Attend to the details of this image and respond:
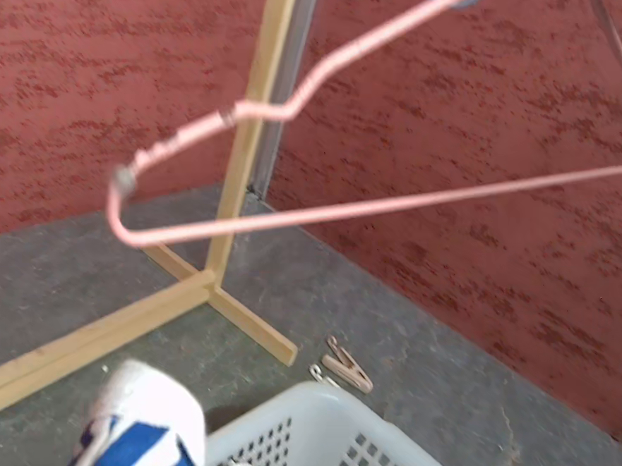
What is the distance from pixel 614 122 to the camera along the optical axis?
65.4 centimetres

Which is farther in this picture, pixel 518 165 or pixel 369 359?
pixel 518 165

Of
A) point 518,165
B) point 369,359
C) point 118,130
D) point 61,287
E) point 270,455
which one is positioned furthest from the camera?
point 518,165

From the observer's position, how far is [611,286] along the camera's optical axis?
68.7 centimetres

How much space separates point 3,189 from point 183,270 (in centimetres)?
26.8

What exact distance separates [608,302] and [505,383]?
153 millimetres

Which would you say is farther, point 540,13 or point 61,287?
point 540,13

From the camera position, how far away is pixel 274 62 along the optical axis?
480mm

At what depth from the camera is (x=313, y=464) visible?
0.392 meters

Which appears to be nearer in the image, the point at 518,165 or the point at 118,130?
the point at 118,130

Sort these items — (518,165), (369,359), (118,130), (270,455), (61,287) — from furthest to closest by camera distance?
1. (518,165)
2. (118,130)
3. (369,359)
4. (61,287)
5. (270,455)

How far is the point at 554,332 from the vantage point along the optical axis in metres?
0.733

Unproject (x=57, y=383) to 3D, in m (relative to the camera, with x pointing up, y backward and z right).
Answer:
(-0.140, -0.421, -0.249)

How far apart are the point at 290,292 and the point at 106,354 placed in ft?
0.935

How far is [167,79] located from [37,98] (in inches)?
8.20

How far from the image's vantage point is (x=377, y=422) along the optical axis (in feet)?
1.247

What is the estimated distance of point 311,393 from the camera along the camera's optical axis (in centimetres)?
38.0

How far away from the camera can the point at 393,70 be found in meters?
0.793

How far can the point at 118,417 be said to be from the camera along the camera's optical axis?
3.33 inches

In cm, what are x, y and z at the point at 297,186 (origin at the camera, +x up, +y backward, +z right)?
(8.3, -95.0, -3.4)

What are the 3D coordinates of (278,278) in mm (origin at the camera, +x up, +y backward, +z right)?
(-62, -702, -52)

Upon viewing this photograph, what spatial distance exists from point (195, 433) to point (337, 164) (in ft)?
2.651

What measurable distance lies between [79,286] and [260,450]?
1.087 ft
